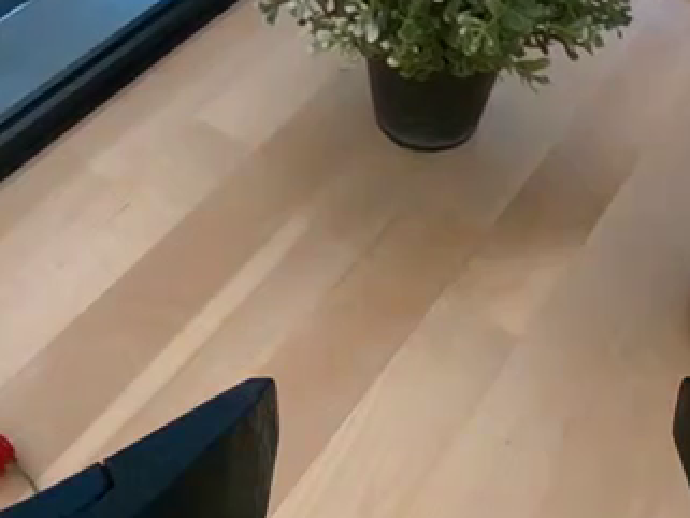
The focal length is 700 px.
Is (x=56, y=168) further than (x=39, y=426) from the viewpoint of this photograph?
Yes

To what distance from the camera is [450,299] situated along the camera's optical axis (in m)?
0.366

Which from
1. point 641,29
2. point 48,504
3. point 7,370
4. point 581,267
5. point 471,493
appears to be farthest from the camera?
point 641,29

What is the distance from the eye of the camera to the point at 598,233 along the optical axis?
0.390 m

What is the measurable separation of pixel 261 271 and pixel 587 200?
194 millimetres

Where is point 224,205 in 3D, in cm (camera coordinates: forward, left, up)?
(40.0, 6.7, 3.0)

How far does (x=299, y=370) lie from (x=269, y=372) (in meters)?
0.015

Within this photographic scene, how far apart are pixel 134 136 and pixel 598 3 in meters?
0.272

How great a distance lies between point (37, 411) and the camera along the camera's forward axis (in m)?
0.329

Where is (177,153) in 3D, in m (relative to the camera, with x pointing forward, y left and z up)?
(0.421, 0.097, 0.061)

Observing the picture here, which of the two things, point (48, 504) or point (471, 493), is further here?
point (471, 493)

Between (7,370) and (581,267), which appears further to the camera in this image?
(581,267)

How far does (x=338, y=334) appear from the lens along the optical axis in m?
0.353

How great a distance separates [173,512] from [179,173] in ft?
1.163

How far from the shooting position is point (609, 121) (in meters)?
0.439

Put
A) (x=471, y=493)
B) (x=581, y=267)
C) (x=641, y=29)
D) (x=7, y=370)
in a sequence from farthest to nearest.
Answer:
1. (x=641, y=29)
2. (x=581, y=267)
3. (x=7, y=370)
4. (x=471, y=493)

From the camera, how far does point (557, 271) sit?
14.79 inches

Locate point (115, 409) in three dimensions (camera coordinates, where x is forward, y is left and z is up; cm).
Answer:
(33.0, 10.7, -7.1)

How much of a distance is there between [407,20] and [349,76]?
0.183 metres

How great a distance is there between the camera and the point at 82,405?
1.085 ft

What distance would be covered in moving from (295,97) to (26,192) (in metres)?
0.167

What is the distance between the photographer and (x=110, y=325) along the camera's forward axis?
0.355 m

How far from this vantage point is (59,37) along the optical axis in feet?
5.745
